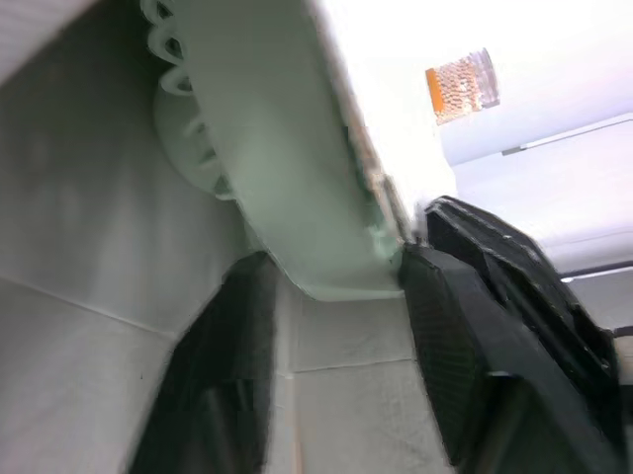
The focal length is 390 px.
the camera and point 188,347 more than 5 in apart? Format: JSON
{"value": false}
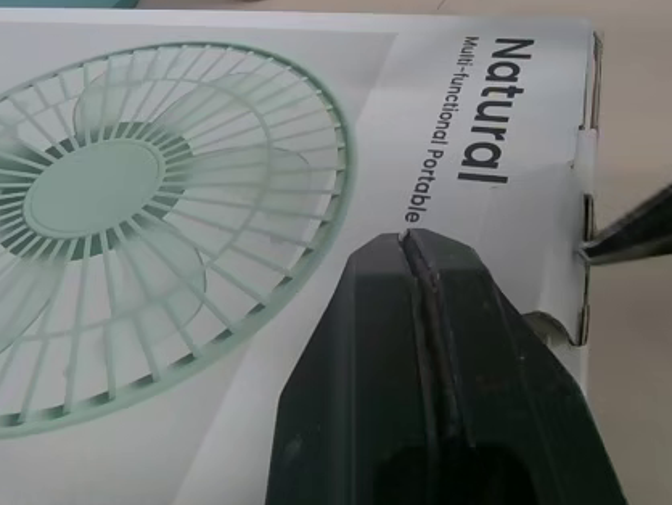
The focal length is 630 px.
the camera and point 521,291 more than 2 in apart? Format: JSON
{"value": true}
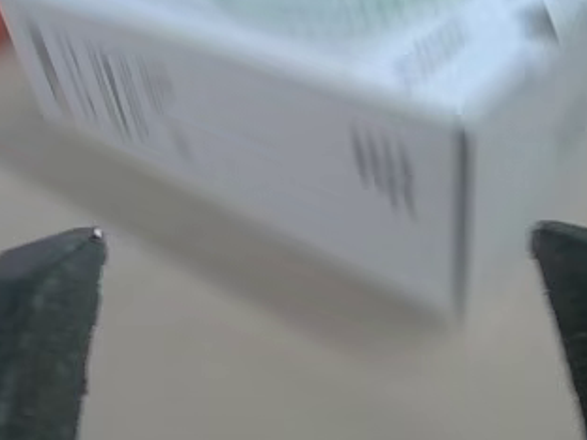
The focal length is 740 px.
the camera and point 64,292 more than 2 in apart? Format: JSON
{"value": true}
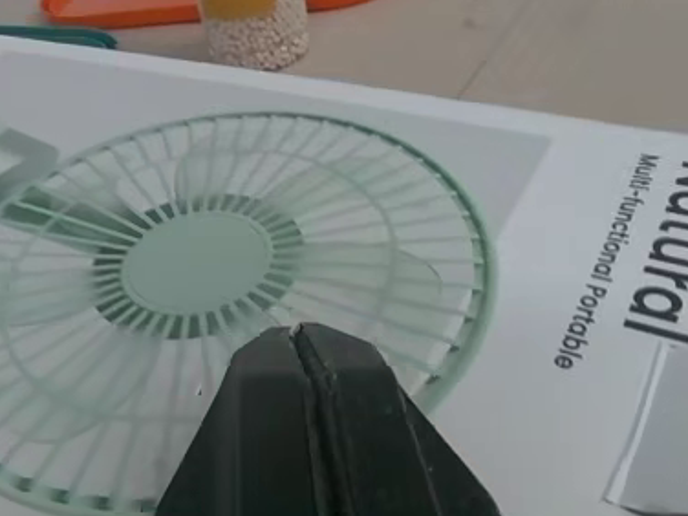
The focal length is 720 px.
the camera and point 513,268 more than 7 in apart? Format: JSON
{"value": false}
